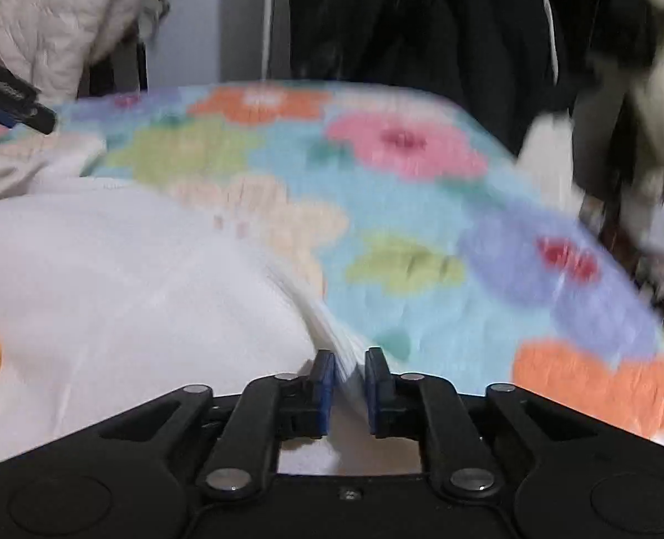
Give me the direct distance from the surface at <110, 166> to the surface at <523, 365>.

12.5 inches

Tell me which of the surface at <423, 301> and the surface at <70, 131> sits nearer to the lens.

the surface at <423, 301>

Tell me the distance from the viewpoint to the surface at <270, 211>.

10.0 inches

Checking: how far is the surface at <70, 131> from the surface at <423, 301>?

15.1 inches

whether the surface at <110, 166> is farther from the viewer than the surface at <99, 11>

no

The surface at <523, 365> is how far from the camera?

6.8 inches

I want to know how far the surface at <555, 284> is from the camera.

8.7 inches

